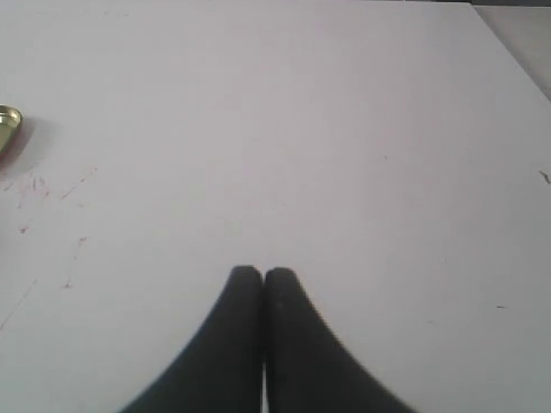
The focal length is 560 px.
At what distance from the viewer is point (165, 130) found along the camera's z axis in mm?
456

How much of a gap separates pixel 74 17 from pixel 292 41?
0.252 meters

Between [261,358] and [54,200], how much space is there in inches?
13.02

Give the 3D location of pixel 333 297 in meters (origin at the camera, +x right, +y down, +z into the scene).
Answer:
(0.034, 0.053, 0.334)

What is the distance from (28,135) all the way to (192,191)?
152mm

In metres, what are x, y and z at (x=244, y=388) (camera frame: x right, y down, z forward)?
(-0.004, 0.023, 0.074)

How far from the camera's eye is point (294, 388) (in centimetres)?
7.4

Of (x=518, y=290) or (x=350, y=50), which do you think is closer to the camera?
(x=518, y=290)

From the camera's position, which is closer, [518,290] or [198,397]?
[198,397]

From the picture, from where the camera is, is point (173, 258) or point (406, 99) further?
point (406, 99)

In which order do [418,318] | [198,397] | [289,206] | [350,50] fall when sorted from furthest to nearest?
[350,50] → [289,206] → [418,318] → [198,397]

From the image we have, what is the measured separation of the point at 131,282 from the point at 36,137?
0.587 feet

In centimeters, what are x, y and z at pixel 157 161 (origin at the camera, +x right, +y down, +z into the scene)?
(-9.0, -3.5, 42.5)

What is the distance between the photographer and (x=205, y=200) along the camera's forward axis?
39.3 cm

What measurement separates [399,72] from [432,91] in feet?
0.139

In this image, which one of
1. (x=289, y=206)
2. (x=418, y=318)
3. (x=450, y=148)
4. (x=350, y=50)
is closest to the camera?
(x=418, y=318)

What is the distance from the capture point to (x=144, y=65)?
1.773 feet

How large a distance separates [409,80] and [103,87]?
0.292 metres

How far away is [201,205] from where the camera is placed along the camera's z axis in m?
0.389

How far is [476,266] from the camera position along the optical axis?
1.179ft

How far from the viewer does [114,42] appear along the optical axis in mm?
576

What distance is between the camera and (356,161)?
0.438 meters

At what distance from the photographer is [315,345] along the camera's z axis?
0.277 feet
